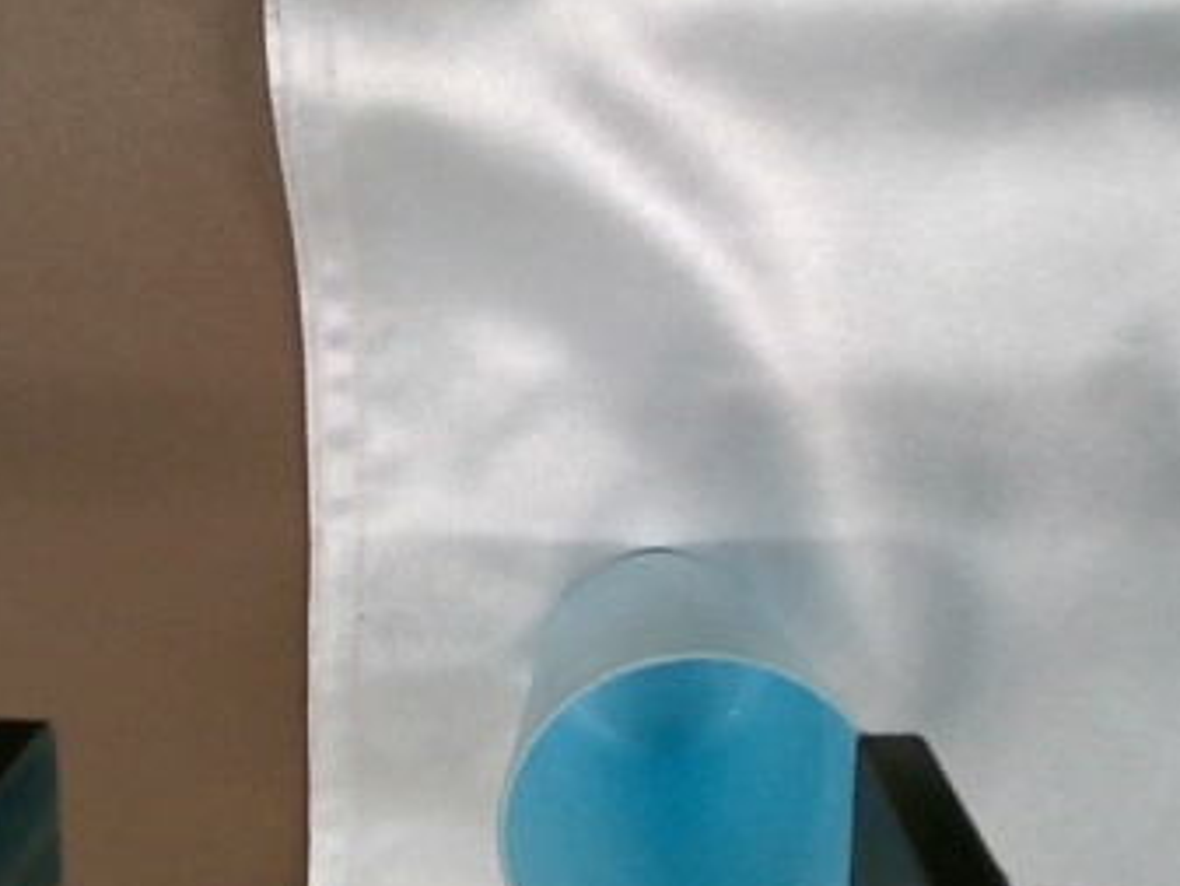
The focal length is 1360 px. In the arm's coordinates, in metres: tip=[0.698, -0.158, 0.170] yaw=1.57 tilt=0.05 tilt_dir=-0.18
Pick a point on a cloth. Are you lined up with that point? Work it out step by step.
Cloth: pixel (1129, 320)
Going straight down, the gripper lands at: (507, 445)
Gap right in the picture ≈ 0.150 m
Gap up in the picture ≈ 0.028 m
Picture right, in the arm's axes = (cos(yaw), sin(yaw)) = (cos(1.57), sin(1.57)) = (0.001, 1.000)
Picture up, in the arm's axes = (-sin(yaw), cos(yaw)) = (-1.000, 0.001)
Move = gap right · picture right + gap up · picture up = 0.150 · (0.001, 1.000) + 0.028 · (-1.000, 0.001) = (-0.028, 0.150) m
Goal = tip + move = (0.698, -0.158) + (-0.028, 0.150) = (0.670, -0.008) m
Length of the move = √((-0.028)² + 0.150²) = 0.153 m
Lined up (within 0.02 m)? 0.153 ≥ 0.02, so no
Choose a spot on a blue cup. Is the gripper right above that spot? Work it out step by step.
Blue cup: pixel (677, 800)
Going straight down, the gripper lands at: (507, 445)
Gap right in the picture ≈ 0.039 m
Gap up in the picture ≈ -0.083 m
Picture right, in the arm's axes = (cos(yaw), sin(yaw)) = (cos(1.57), sin(1.57)) = (0.001, 1.000)
Picture up, in the arm's axes = (-sin(yaw), cos(yaw)) = (-1.000, 0.001)
Move = gap right · picture right + gap up · picture up = 0.039 · (0.001, 1.000) + (-0.083) · (-1.000, 0.001) = (0.083, 0.039) m
Goal = tip + move = (0.698, -0.158) + (0.083, 0.039) = (0.781, -0.119) m
Length of the move = √(0.083² + 0.039²) = 0.092 m
Lined up (within 0.02 m)? 0.092 ≥ 0.02, so no
